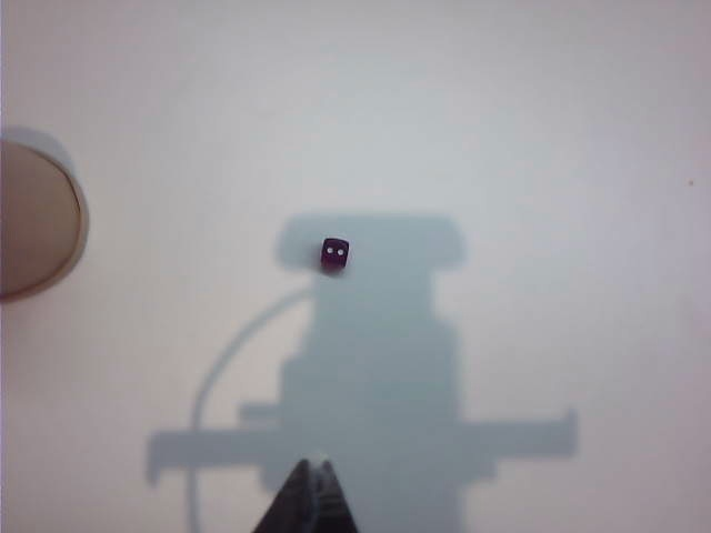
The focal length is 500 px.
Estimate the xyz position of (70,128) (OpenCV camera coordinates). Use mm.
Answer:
(-138, -65, 241)

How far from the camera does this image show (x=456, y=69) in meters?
0.260

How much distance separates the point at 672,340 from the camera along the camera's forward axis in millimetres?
252

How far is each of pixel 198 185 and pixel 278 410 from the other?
113mm

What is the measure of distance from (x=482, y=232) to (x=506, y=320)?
0.045m

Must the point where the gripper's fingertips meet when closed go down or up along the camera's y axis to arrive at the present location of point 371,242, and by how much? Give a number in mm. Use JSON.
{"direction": "up", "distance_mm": 48}

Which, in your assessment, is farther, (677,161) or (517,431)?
(677,161)

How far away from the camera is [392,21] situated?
0.853 ft

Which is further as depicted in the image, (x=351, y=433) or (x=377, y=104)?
(x=377, y=104)

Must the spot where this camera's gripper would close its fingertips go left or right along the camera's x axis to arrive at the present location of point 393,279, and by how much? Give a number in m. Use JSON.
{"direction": "right", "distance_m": 0.024}

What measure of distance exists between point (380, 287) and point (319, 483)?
16.1 cm

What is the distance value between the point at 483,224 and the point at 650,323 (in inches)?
3.78

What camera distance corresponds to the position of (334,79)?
0.254 metres

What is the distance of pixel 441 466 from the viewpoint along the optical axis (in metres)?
0.236

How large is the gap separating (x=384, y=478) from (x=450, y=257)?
0.108 m

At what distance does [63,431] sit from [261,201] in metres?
0.136

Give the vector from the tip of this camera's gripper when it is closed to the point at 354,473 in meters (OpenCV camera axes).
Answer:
(0.006, 0.059, 0.137)

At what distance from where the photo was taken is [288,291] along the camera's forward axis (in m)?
0.241

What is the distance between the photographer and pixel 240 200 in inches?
9.61

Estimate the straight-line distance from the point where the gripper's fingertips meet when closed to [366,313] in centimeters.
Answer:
14.8

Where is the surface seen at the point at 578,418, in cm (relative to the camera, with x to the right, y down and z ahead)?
(10.4, 7.3, 24.3)

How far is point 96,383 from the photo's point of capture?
0.229 metres

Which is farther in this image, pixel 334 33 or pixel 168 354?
pixel 334 33

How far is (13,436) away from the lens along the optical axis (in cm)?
22.3

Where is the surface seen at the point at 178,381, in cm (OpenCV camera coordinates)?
(-8.4, 5.3, 23.2)
